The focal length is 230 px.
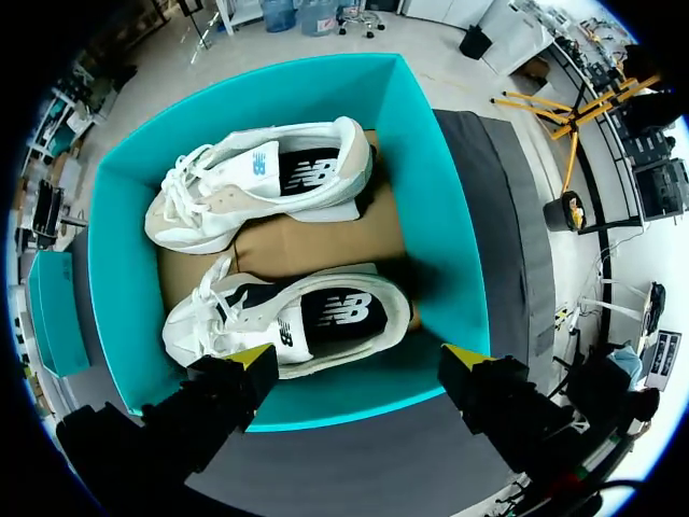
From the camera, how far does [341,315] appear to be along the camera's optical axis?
0.222 meters

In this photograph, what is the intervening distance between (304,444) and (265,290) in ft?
0.852

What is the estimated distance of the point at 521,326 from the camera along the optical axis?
304 millimetres

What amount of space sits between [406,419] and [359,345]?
204 millimetres

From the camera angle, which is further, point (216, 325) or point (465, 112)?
point (465, 112)

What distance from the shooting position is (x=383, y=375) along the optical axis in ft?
0.585

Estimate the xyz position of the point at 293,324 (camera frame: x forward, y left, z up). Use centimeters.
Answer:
(16.2, 5.0, -4.5)

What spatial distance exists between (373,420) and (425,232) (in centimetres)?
26.8

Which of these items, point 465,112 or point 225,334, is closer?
point 225,334

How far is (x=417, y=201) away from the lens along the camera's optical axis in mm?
214

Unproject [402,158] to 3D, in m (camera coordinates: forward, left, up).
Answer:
(0.219, -0.045, 0.113)

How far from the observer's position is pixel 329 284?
7.08 inches

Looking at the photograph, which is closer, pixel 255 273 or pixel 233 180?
pixel 233 180

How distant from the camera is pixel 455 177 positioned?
14.5cm

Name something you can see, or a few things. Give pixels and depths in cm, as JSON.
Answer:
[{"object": "shoebox", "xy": [437, 226], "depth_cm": 18.6}]

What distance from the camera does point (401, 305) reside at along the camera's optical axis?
0.158 m

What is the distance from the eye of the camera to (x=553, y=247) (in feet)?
3.940

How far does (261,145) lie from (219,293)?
0.471ft
